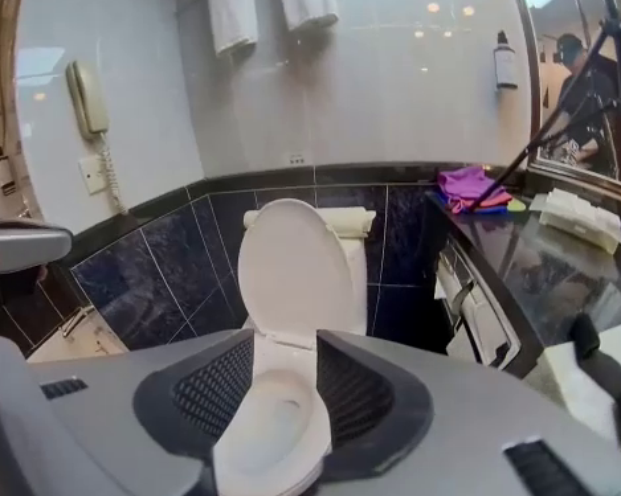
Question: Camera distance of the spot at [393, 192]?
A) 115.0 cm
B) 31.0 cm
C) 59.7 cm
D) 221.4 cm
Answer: C)

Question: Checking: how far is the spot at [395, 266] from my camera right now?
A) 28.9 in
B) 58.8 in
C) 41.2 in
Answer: A)

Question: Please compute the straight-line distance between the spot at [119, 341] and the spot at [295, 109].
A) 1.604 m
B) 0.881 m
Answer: B)

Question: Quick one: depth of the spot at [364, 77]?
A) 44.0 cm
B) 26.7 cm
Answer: A)

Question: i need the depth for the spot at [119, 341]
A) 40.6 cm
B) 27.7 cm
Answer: A)

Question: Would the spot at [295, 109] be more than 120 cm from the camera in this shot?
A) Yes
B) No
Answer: B)

